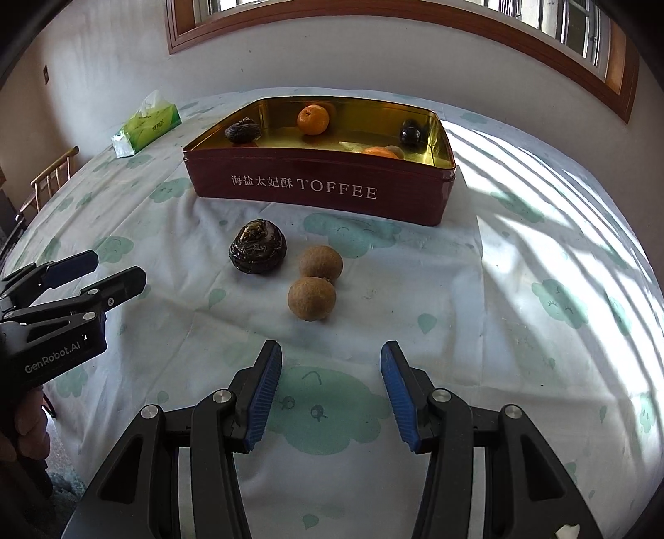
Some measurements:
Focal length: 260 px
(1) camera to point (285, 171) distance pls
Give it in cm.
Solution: Somewhere near 17.9 centimeters.
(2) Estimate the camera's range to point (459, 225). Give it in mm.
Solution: It's roughly 188 millimeters from the lens.
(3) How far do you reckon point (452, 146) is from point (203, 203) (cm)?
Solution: About 31.9 centimeters, straight-line.
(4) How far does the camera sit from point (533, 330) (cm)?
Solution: Maybe 13.0 centimeters.
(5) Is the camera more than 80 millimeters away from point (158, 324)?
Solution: Yes.
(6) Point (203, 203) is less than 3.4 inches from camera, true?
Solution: No.
